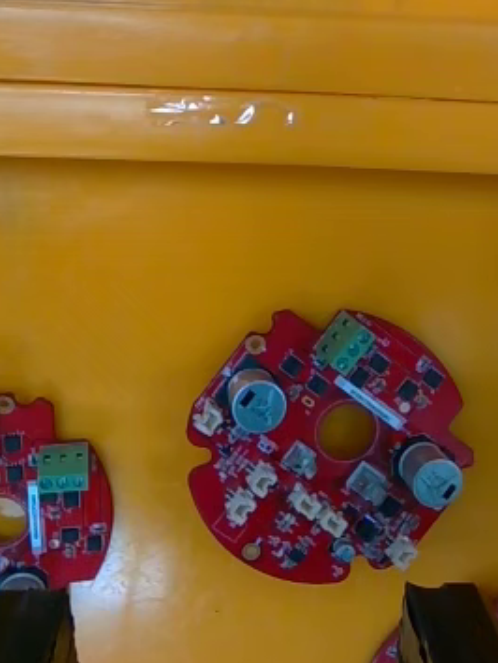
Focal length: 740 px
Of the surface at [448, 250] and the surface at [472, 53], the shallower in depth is the surface at [472, 53].
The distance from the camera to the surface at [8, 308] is 0.230 metres.
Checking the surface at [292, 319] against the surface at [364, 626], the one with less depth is the surface at [292, 319].
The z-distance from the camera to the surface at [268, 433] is 0.237 metres.
